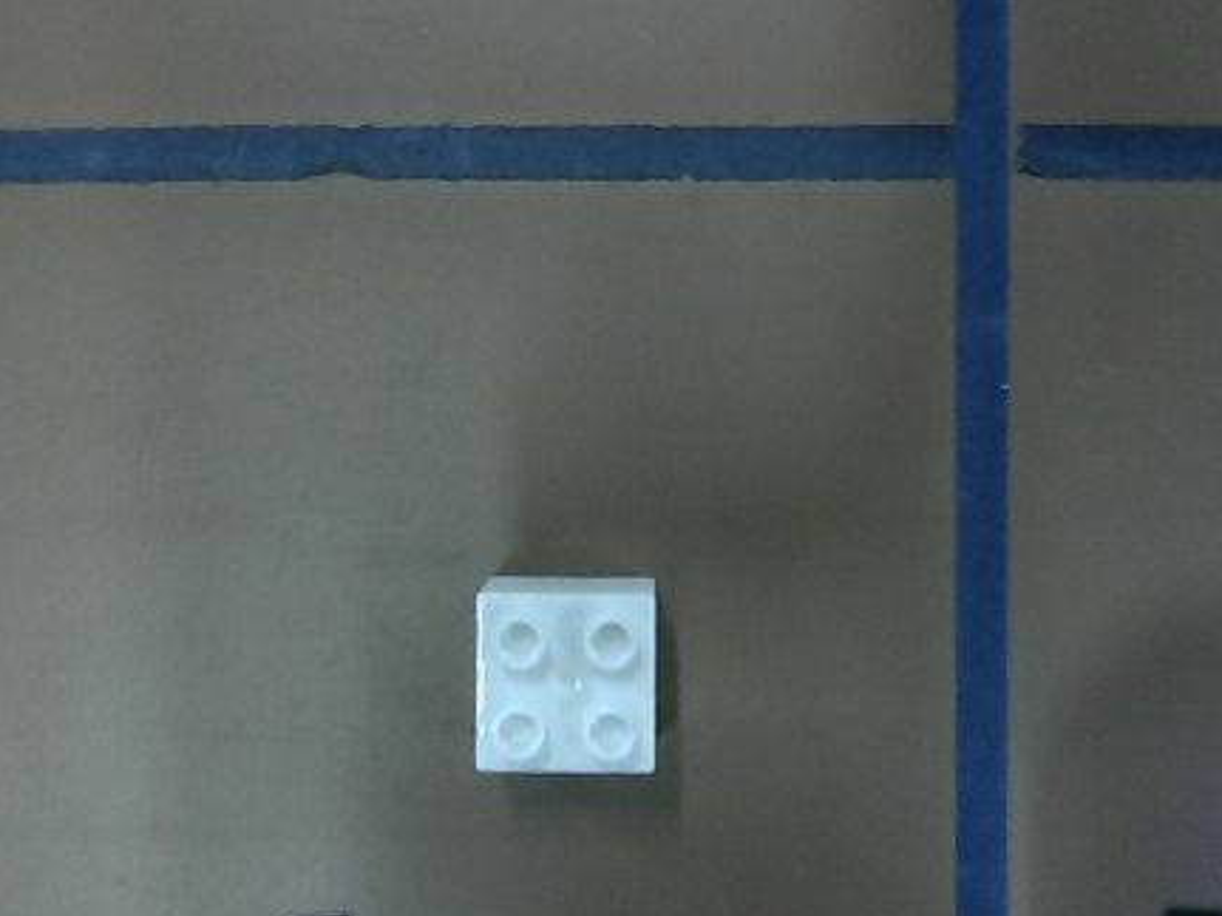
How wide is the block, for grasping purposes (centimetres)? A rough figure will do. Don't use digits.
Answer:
Three centimetres
